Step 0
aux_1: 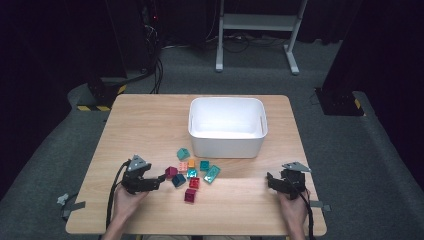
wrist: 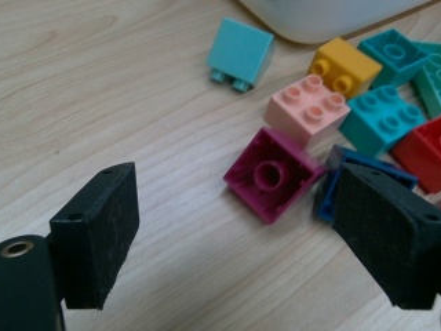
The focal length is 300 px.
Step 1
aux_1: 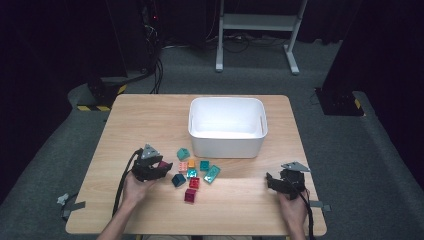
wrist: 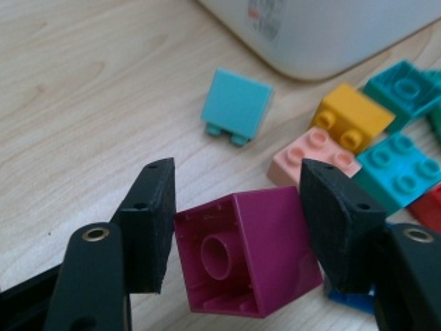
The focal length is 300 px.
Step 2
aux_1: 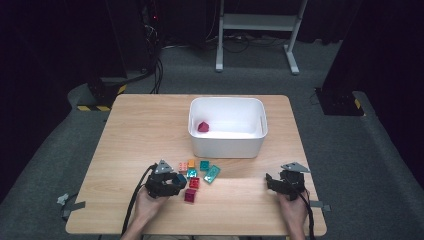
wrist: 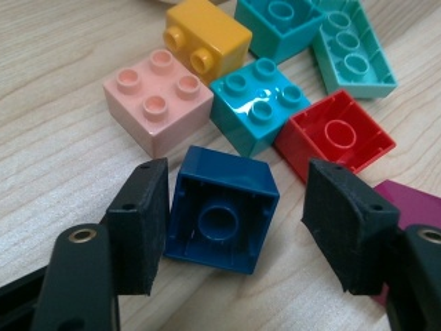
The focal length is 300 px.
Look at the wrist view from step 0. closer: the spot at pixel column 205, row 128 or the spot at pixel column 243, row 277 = the spot at pixel column 243, row 277
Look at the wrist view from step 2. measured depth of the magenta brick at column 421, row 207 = 10.6cm
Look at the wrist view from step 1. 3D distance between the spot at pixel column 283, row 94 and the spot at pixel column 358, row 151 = 6.4cm
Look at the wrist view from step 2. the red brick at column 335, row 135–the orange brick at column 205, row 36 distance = 6.6cm
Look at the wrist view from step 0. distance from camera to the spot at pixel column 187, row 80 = 18.8cm
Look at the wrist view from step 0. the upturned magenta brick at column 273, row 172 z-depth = 14.3cm
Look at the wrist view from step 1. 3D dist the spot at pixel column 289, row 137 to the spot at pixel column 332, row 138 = 2.7cm
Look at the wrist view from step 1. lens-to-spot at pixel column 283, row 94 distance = 19.5cm
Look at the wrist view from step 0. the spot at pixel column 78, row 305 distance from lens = 6.9cm
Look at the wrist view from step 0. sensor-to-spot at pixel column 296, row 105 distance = 16.0cm
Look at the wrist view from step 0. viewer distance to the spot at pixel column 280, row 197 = 14.1cm
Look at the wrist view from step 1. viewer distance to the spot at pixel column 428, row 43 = 22.8cm
